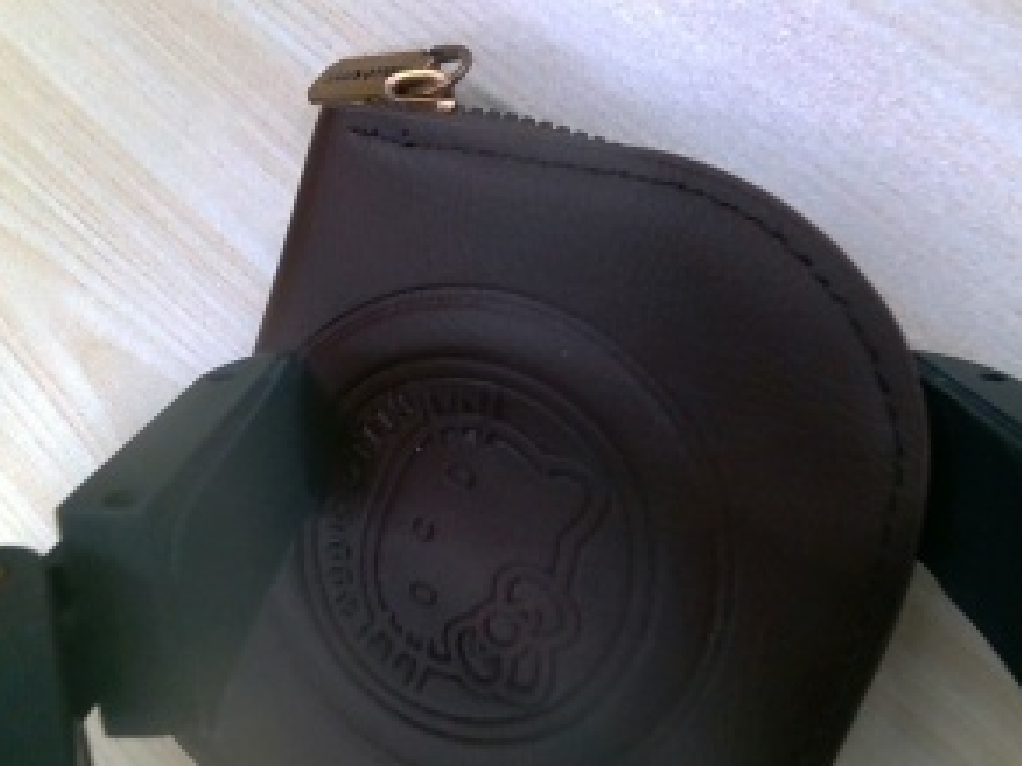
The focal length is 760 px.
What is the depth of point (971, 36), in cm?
9.4
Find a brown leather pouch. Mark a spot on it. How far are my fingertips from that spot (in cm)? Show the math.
Where the fingertips would meet: at (583, 404), depth ≈ 11.2 cm
Brown leather pouch: at (600, 568), depth ≈ 8.0 cm
Forward = object depth − fingertip depth = 8.0 − 11.2 = -3.2 cm
Right of the fingertips ≈ -0.1 cm
Down from the fingertips ≈ 1.5 cm
Total distance = √(forward² + right² + down²) = √((-3.2)² + (-0.1)² + 1.5²) = 3.5 cm
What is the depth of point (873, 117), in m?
0.098
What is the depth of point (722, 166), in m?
0.104
